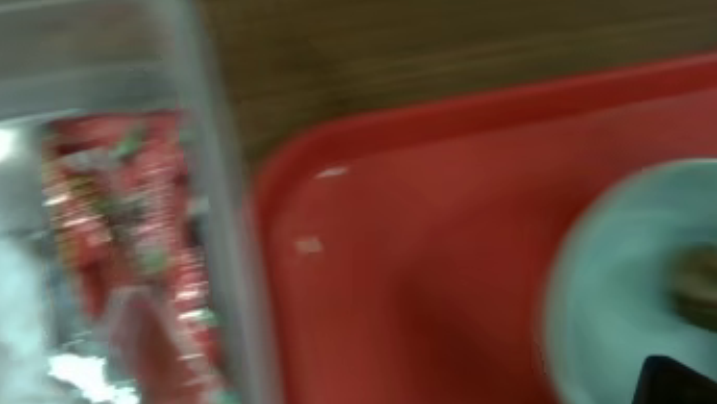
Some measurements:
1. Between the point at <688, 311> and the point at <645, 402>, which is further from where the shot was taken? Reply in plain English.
The point at <688, 311> is further away.
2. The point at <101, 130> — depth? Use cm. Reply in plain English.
23.8 centimeters or so.
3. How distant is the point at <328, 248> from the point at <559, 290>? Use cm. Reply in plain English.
I'd say 8.8 centimeters.
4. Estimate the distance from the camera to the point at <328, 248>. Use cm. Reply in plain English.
Roughly 26.8 centimeters from the viewpoint.
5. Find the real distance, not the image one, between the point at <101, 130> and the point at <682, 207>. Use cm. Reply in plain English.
Close to 22.0 centimeters.
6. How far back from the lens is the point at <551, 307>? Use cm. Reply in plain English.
Roughly 26.1 centimeters.
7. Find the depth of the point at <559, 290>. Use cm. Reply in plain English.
25.9 centimeters from the camera.
